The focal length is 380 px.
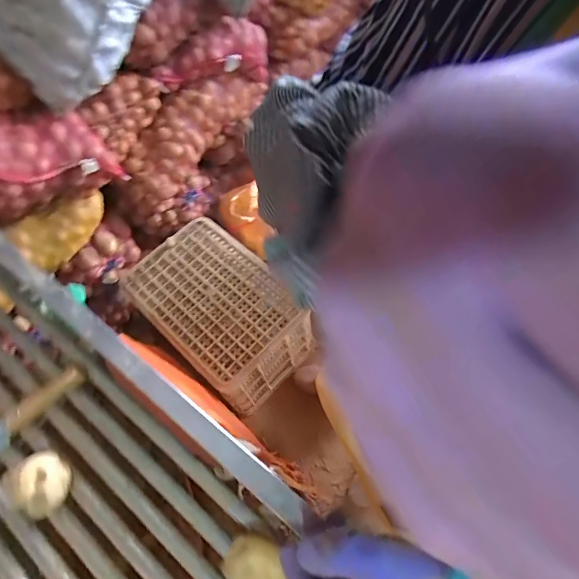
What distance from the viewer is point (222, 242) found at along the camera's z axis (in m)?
1.302

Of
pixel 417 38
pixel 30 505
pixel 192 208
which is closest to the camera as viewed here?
pixel 417 38

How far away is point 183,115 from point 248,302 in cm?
74.6

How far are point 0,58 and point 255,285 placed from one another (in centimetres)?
86.2

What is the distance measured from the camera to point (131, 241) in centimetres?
136.8

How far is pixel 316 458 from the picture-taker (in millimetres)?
1183

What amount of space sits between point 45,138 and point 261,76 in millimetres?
807

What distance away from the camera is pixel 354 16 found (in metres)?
1.676

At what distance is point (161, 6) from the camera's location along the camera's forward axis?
3.476ft

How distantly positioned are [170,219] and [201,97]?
0.443m

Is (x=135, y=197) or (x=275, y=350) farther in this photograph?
(x=135, y=197)

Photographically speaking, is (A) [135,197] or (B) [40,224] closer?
(B) [40,224]

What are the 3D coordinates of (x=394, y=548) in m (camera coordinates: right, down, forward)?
(0.069, 0.171, 0.251)

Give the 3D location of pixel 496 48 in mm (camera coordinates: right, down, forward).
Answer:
(92, -107, 169)

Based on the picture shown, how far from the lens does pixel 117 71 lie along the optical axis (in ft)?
3.574

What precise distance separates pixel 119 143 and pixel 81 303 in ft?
1.880

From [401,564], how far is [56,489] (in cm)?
34.8

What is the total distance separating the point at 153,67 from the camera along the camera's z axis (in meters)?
1.230

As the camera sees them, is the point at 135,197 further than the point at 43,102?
Yes

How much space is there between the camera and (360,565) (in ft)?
0.833

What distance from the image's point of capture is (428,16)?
0.186 metres

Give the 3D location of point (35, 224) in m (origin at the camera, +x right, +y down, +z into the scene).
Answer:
(-0.713, -0.184, 1.068)

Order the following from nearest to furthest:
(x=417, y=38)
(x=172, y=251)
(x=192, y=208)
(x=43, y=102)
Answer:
1. (x=417, y=38)
2. (x=43, y=102)
3. (x=172, y=251)
4. (x=192, y=208)
